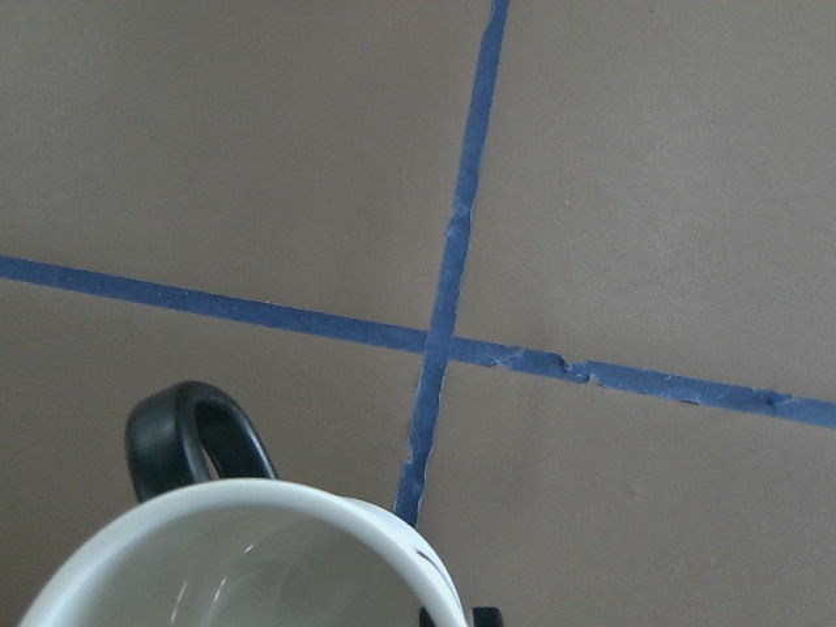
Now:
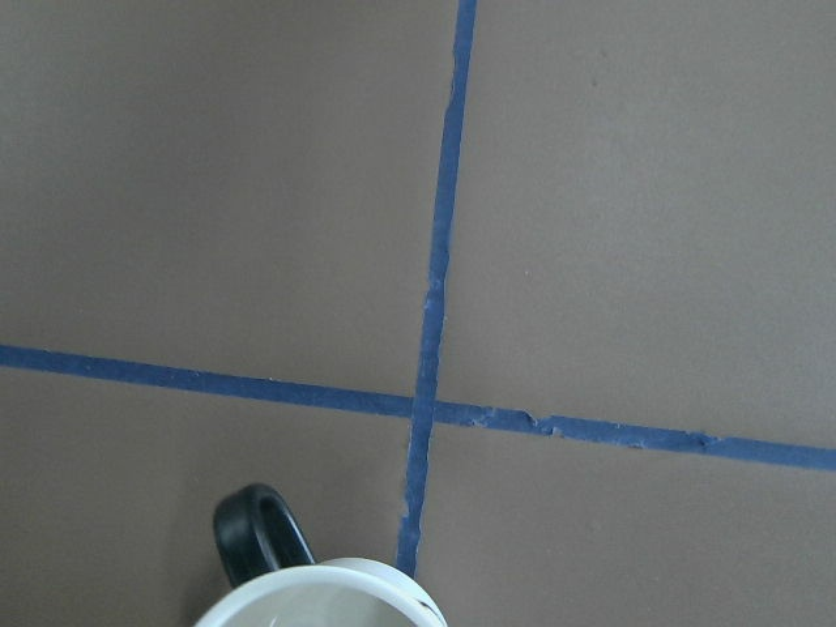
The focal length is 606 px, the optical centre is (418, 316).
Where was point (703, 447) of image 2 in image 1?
[772, 407]
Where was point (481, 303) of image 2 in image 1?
[512, 233]
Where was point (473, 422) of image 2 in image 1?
[495, 362]
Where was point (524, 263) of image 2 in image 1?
[564, 192]
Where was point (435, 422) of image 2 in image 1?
[451, 360]
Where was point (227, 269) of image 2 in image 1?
[232, 185]
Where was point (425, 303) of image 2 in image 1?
[447, 230]
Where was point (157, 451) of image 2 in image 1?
[133, 372]
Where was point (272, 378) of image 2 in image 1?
[269, 301]
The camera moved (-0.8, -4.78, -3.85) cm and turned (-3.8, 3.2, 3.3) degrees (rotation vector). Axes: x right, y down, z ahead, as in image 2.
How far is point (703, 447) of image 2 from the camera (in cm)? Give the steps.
Match in image 1: (772, 407)
Lens distortion: small
Corrected for the turn = (772, 407) rotated by (3.8, -3.2, -3.3) degrees = (729, 345)
Parallax in y = 345 − 447 = -102 px
Pixels from centre = 345 − 316 = 29 px
Depth = (focal length × move down − pixels from centre × move ahead) / parallax = (606 × (-4.78) − 29 × (-3.85)) / (-102) = (-2896.68 − (-111.65)) / (-102) = -2785.03 / (-102) = 27.3 cm
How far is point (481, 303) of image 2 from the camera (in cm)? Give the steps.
Match in image 1: (512, 233)
Lens distortion: small
Corrected for the turn = (512, 233) rotated by (3.8, -3.2, -3.3) degrees = (472, 188)
Parallax in y = 188 − 303 = -115 px
Pixels from centre = 188 − 316 = -128 px
Depth = (focal length × move down − pixels from centre × move ahead) / parallax = (606 × (-4.78) − (-128) × (-3.85)) / (-115) = (-2896.68 − 492.8) / (-115) = -3389.48 / (-115) = 29.5 cm
